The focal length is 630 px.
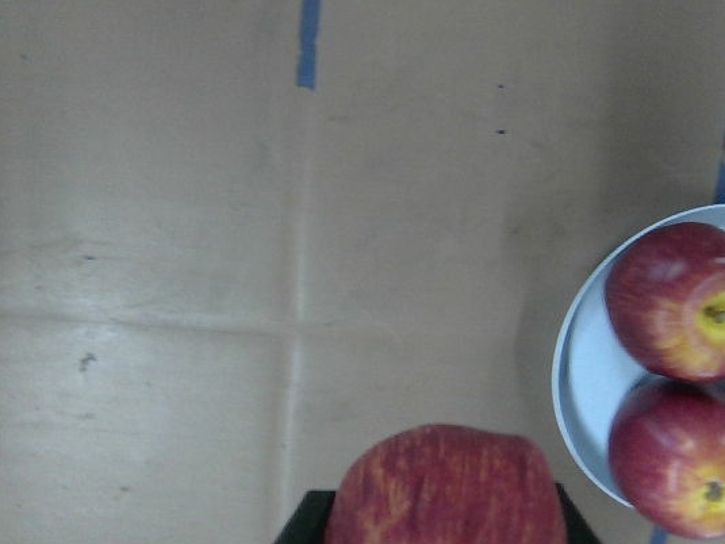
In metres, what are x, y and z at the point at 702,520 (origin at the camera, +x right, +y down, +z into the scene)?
(0.166, 0.121, 0.298)

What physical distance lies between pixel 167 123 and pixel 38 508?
0.24 meters

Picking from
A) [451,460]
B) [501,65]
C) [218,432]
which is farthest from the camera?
[218,432]

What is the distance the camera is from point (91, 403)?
0.37 meters

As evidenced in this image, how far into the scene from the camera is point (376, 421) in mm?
369

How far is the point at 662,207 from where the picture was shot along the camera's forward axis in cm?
34.6

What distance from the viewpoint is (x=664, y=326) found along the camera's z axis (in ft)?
0.93

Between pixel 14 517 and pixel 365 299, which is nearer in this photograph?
pixel 365 299

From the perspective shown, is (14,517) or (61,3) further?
(14,517)

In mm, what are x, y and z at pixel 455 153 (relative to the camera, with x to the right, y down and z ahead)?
(51, -65, 346)

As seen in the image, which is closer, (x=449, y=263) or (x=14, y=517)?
(x=449, y=263)

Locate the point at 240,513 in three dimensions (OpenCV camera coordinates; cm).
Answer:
(-7.4, 14.7, 38.0)

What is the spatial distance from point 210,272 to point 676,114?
27.2 centimetres

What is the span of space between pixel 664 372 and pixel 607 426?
6.8cm

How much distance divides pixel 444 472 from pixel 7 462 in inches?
13.82

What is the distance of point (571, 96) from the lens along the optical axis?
1.113 feet

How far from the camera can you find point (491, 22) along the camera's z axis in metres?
0.34

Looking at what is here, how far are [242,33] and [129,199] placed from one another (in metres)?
0.11

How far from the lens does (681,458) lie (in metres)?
0.30

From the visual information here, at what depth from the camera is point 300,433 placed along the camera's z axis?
0.37 m

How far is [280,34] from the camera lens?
0.34 metres

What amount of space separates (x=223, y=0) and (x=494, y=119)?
15.7cm

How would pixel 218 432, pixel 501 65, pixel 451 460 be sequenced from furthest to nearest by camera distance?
pixel 218 432
pixel 501 65
pixel 451 460
